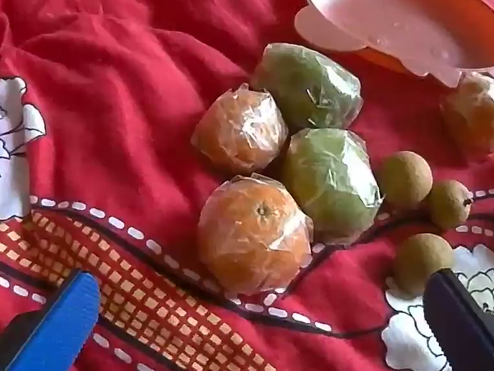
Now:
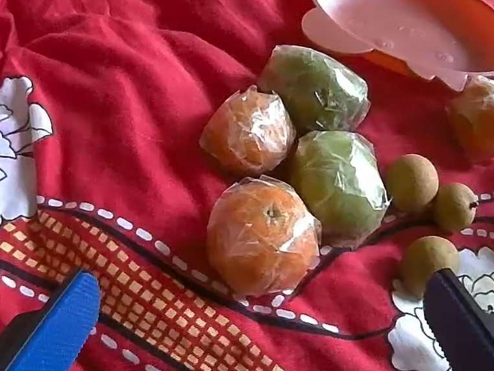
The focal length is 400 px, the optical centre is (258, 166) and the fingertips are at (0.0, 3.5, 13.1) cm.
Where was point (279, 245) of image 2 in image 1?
[269, 242]
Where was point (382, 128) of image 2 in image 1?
[375, 125]
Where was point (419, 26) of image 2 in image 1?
[413, 23]
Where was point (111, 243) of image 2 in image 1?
[103, 242]
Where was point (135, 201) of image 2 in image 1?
[126, 200]
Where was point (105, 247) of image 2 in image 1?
[97, 246]
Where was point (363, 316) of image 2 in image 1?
[356, 313]
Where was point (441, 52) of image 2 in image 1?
[436, 48]
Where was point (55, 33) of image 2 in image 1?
[49, 33]
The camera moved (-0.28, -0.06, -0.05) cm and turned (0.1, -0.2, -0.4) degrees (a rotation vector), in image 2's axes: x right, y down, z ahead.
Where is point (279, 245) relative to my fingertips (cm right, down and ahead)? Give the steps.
Match in image 1: (269, 242)
Lens distortion: small
With the camera's turn undone = (269, 242) rotated by (-0.1, 0.2, 0.4) degrees = (270, 243)
Parallax in x = 270 - 279 = -9 px, too small to triangulate
Depth ≈ 12.9 cm
Right of the camera = (x - centre x) × depth / focal length = (279 - 258) × 12.9 / 400 = 0.7 cm
Down from the camera = (y - centre y) × depth / focal length = (245 - 166) × 12.9 / 400 = 2.5 cm
From the fingertips = (right, down, depth) - fingertips = (0.7, 2.5, 12.9) - (0.0, 3.5, 13.1) = (0.7, -1.0, -0.2) cm
Is that point where the fingertips would close? yes
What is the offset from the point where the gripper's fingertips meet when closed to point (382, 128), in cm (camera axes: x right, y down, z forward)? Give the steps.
Match in image 1: (375, 125)
Lens distortion: small
With the camera's turn undone = (375, 125) rotated by (-0.1, 0.2, 0.4) degrees = (377, 126)
Parallax in x = 377 - 382 = -5 px, too small to triangulate
Depth ≈ 20.9 cm
Right of the camera ≈ 6.7 cm
Down from the camera ≈ -2.0 cm
From the fingertips = (right, down, depth) - fingertips = (6.7, -2.0, 20.9) - (0.0, 3.5, 13.1) = (6.7, -5.5, 7.8) cm
Is that point where the fingertips would close? no
